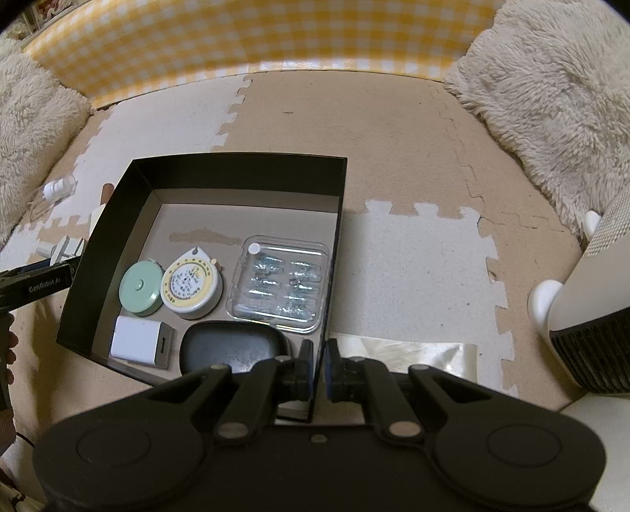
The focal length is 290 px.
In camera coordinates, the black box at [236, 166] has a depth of 8.6 inches.
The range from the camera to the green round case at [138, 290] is 8.5 inches.
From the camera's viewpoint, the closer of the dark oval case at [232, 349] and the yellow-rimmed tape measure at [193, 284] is the dark oval case.
